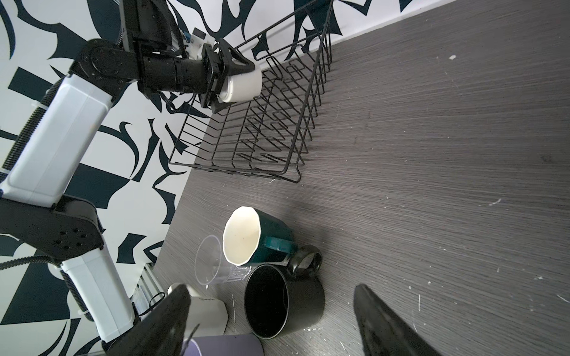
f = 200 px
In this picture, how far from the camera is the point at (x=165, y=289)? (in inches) 23.6 inches
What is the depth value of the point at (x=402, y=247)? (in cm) 26.7 centimetres
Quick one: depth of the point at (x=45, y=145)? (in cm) 27.3 centimetres
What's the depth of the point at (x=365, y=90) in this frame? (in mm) 385 millimetres
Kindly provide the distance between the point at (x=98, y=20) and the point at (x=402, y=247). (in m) 0.885 metres
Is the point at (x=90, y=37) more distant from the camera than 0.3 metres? yes
